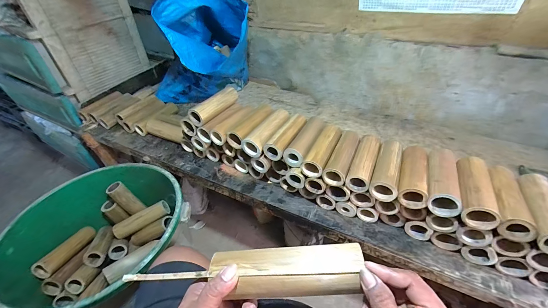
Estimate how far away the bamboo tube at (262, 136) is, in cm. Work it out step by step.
Opposite edges: (287, 111), (245, 153)
Actual size ≈ 16.7 cm
Size in the image = √((287 − 245)² + (153 − 111)²) = 59 px
Focal length ≈ 240 px
Depth = focal length × actual size ÷ size in the image = 240 × 16.7 ÷ 59 = 67.9 cm
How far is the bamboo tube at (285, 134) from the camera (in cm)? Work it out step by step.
Opposite edges: (298, 114), (268, 158)
Actual size ≈ 14.8 cm
Size in the image = √((298 − 268)² + (158 − 114)²) = 53 px
Depth = focal length × actual size ÷ size in the image = 240 × 14.8 ÷ 53 = 67.0 cm
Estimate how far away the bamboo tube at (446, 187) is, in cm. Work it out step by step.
Opposite edges: (444, 149), (444, 217)
Actual size ≈ 15.3 cm
Size in the image = 217 − 149 = 68 px
Depth = focal length × actual size ÷ size in the image = 240 × 15.3 ÷ 68 = 54.0 cm
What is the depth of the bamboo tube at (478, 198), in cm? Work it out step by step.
Opposite edges: (476, 156), (481, 230)
Actual size ≈ 15.5 cm
Size in the image = √((481 − 476)² + (230 − 156)²) = 74 px
Depth = focal length × actual size ÷ size in the image = 240 × 15.5 ÷ 74 = 50.3 cm
